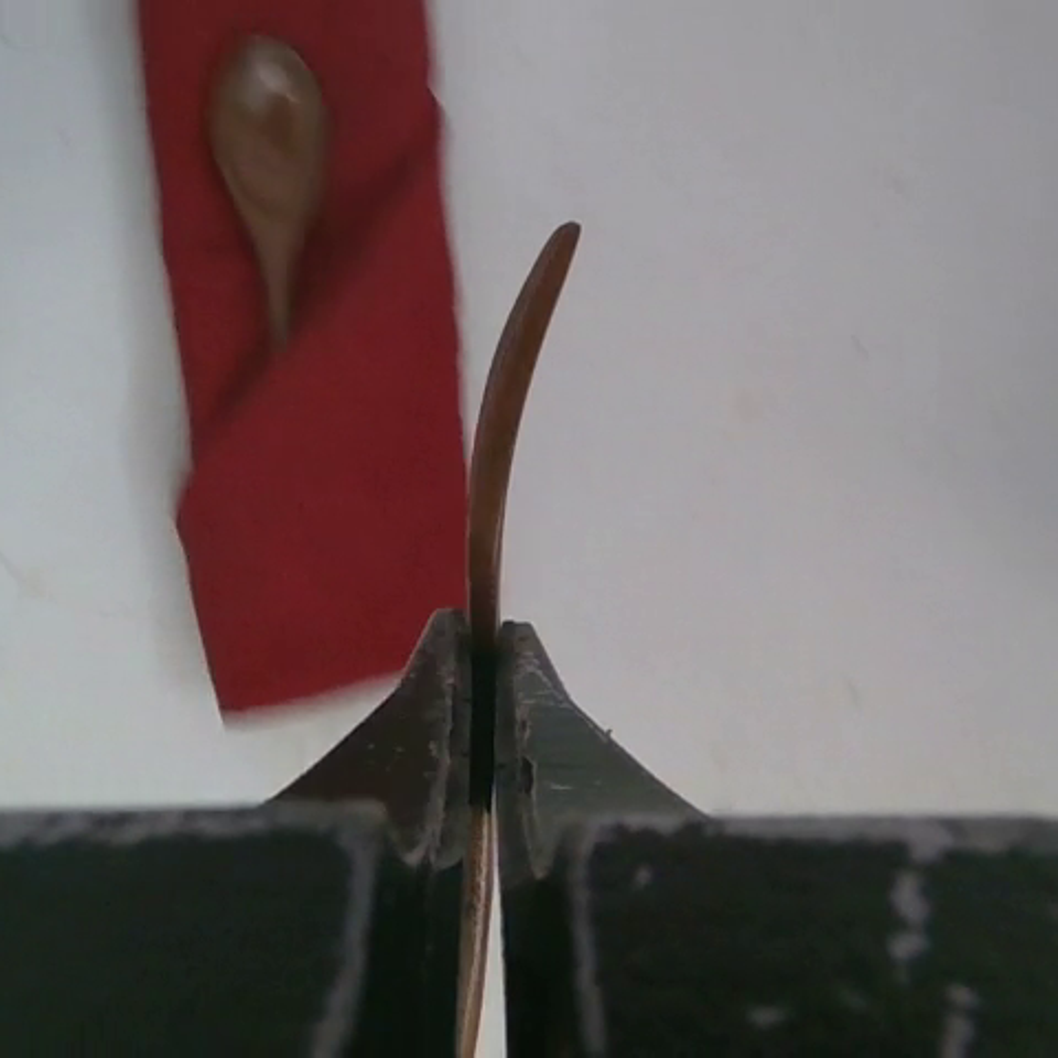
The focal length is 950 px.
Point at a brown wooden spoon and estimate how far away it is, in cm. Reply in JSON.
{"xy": [272, 144], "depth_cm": 27.5}
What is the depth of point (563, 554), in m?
0.33
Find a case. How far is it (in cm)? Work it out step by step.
Location: (322, 488)
Endpoints: (181, 359), (458, 337)
Apparent size = √((458 − 181)² + (359 − 337)²) = 278 px
Real size ≈ 8.4 cm
Depth = focal length × real size ÷ apparent size = 950 × 8.4 ÷ 278 = 28.7 cm
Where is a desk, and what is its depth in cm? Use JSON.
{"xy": [999, 441], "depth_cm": 39.4}
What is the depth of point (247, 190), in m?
0.28
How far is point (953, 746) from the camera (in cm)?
38.2
